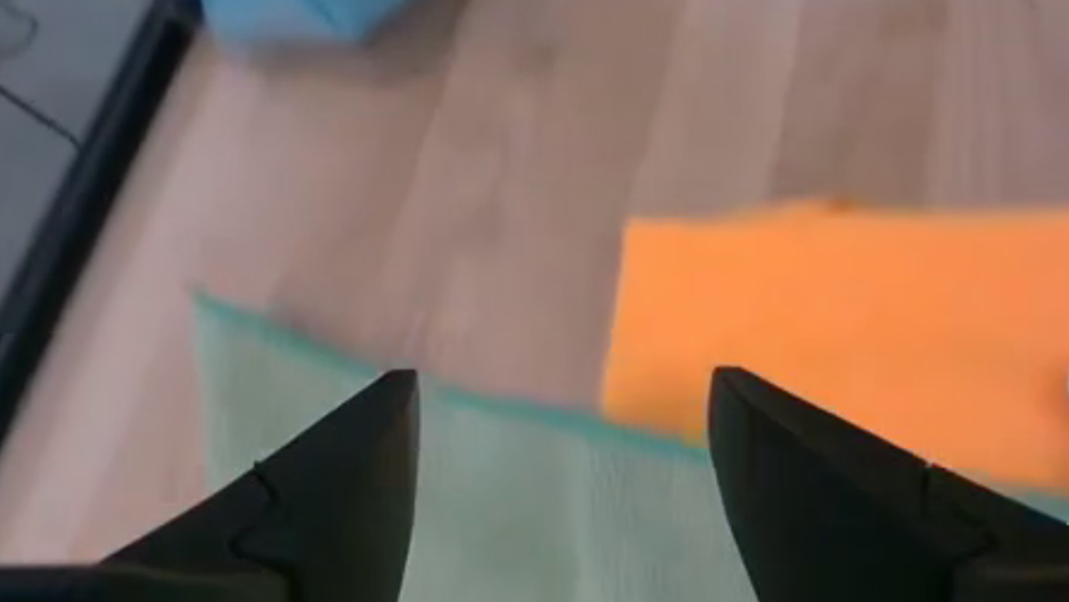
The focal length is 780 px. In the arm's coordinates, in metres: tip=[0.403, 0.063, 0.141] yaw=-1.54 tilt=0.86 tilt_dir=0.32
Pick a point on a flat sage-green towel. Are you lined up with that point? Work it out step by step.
Flat sage-green towel: pixel (492, 552)
Where the gripper would land if lowered straight down: (685, 541)
Error right in the picture ≈ -0.062 m
Error up in the picture ≈ 0.000 m
Picture right, in the arm's axes = (cos(yaw), sin(yaw)) = (cos(-1.54), sin(-1.54)) = (0.031, -1.000)
Picture up, in the arm's axes = (-sin(yaw), cos(yaw)) = (1.000, 0.031)
Move = error right * picture right + error up * picture up = -0.062 * (0.031, -1.000) + 0.000 * (1.000, 0.031) = (-0.002, 0.062) m
New position = tip + move = (0.403, 0.063) + (-0.002, 0.062) = (0.401, 0.125) m
Distance to move = sqrt((-0.002)^2 + 0.062^2) = 0.062 m
Lined up (within 0.02 m)? 0.062 >= 0.02, so no
